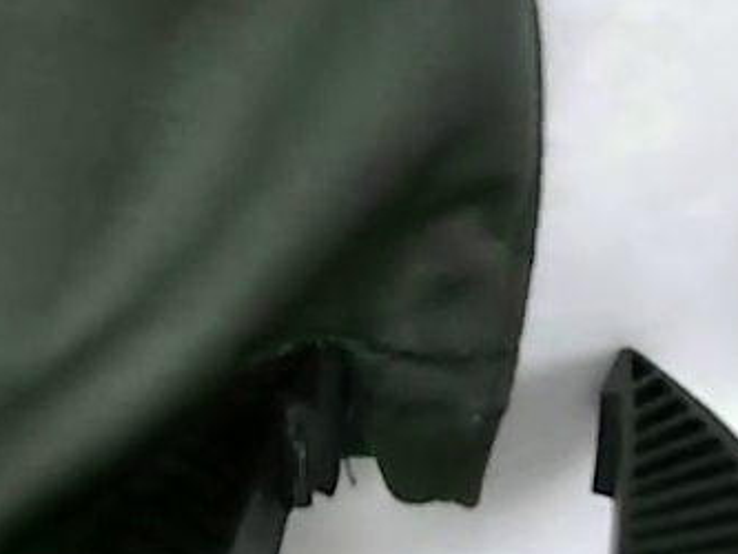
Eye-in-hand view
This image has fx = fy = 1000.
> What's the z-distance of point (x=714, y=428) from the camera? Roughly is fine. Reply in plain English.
Estimated at 11 centimeters.
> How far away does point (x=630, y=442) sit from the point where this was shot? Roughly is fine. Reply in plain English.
Its depth is about 11 centimeters.
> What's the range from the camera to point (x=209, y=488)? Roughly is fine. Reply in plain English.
10 centimeters, roughly.
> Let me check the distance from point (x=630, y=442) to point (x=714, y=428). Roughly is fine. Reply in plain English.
My estimate is 1 centimeter.
